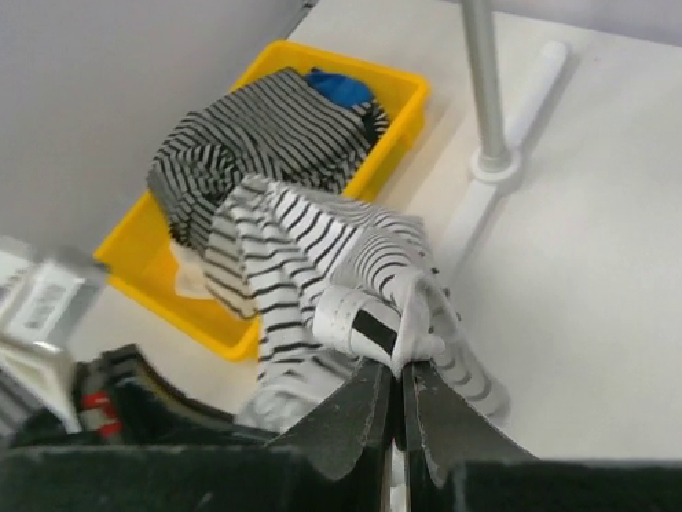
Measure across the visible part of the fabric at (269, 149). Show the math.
True span ≈ 26.8 cm
Edge pixels: (156, 200), (375, 102)
Span in pixels = √((375 − 156)² + (200 − 102)²) = 240 px
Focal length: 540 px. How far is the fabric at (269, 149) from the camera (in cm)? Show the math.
Depth = focal length × true span / span in pixels = 540 × 26.8 / 240 = 60.3 cm
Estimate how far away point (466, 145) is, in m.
0.632
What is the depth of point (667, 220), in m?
0.531
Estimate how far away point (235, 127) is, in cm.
61.7
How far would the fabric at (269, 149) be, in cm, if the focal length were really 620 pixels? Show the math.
Depth = focal length × true span / span in pixels = 620 × 26.8 / 240 = 69.2 cm
